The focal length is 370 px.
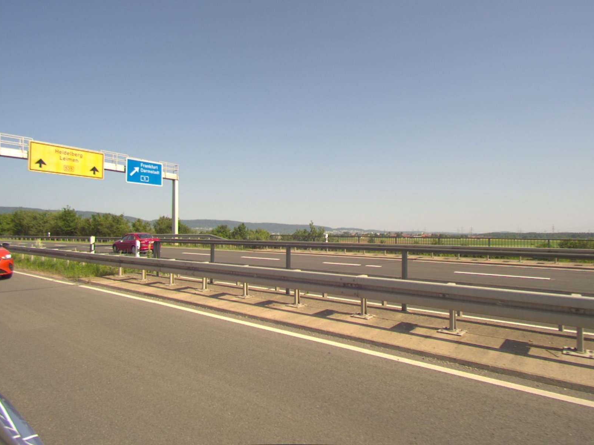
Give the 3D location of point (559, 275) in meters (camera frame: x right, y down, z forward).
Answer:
(9.22, 1.82, 13.11)

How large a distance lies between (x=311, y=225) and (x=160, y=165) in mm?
15215

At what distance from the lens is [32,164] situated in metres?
26.5

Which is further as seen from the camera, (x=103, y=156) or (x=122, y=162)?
(x=122, y=162)

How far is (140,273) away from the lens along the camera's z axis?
9795mm

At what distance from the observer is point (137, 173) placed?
1290 inches

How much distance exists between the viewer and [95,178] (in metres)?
30.0

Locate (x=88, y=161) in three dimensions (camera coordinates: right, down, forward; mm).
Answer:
(-16709, -4750, 29559)

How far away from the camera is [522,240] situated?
1765cm

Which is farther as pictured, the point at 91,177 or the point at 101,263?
the point at 91,177

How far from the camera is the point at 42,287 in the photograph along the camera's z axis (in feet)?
31.1

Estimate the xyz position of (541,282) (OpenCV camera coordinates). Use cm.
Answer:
(779, 184, 1186)

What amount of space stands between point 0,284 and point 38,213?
71.9 meters

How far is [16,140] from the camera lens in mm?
25965

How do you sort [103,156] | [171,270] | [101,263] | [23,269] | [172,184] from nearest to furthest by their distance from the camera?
[171,270] < [101,263] < [23,269] < [103,156] < [172,184]

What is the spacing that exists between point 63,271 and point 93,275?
88.5 inches

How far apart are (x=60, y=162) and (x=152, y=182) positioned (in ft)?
25.1

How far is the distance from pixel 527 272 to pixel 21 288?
16474 mm

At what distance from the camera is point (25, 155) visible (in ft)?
86.5

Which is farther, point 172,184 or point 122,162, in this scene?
point 172,184

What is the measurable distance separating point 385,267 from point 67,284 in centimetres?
1174

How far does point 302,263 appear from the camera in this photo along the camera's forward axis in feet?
59.5

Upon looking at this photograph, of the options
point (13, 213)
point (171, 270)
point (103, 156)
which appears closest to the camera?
point (171, 270)
